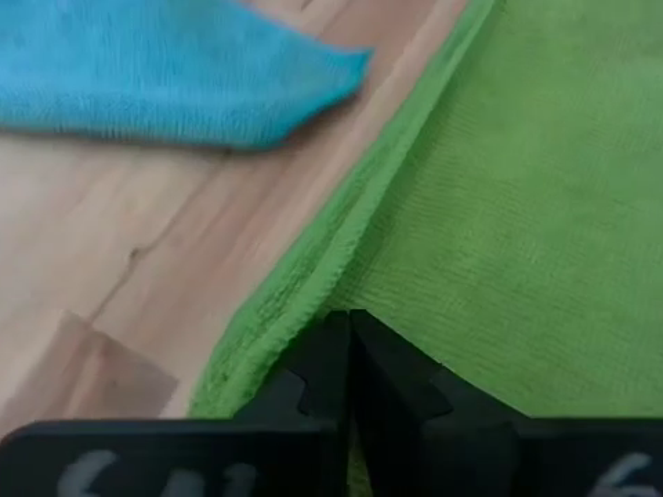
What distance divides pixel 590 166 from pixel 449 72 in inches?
2.08

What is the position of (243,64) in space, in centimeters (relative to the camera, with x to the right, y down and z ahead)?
(-3.2, -6.6, 15.8)

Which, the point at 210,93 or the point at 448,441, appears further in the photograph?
the point at 210,93

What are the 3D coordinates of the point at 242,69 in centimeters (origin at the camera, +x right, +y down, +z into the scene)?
(-3.2, -6.3, 15.6)

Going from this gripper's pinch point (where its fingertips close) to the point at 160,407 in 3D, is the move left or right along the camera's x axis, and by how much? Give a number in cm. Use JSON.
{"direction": "left", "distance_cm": 4.4}

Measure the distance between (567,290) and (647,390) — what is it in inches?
1.04

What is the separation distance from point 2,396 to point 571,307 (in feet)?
0.469

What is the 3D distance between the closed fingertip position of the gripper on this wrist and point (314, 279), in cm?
1.5

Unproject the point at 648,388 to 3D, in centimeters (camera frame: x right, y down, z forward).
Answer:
(6.9, 3.1, 10.1)

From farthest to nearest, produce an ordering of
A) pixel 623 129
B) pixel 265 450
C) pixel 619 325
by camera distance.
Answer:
1. pixel 623 129
2. pixel 619 325
3. pixel 265 450

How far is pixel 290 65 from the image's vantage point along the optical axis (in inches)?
6.17

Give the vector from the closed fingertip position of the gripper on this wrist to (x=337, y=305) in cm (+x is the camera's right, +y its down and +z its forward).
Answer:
(-0.2, -0.6, 0.3)

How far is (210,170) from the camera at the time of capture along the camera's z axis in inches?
5.59

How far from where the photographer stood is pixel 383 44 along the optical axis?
0.558 feet

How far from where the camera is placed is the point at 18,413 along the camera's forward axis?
0.105 meters

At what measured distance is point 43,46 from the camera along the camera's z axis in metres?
0.168

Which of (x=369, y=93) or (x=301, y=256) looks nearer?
(x=301, y=256)

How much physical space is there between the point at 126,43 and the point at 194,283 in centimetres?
10.4

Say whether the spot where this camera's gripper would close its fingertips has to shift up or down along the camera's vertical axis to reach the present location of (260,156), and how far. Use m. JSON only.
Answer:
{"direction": "up", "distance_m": 0.050}

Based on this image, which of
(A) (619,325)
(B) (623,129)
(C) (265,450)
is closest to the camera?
(C) (265,450)

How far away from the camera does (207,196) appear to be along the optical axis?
13.7 cm

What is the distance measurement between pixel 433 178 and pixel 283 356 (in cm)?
6.7

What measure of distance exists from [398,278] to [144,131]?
96 mm

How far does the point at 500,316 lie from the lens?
0.366ft

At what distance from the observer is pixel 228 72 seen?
0.156 metres

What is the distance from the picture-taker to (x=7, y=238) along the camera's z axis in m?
0.132

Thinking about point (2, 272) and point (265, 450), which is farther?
point (2, 272)
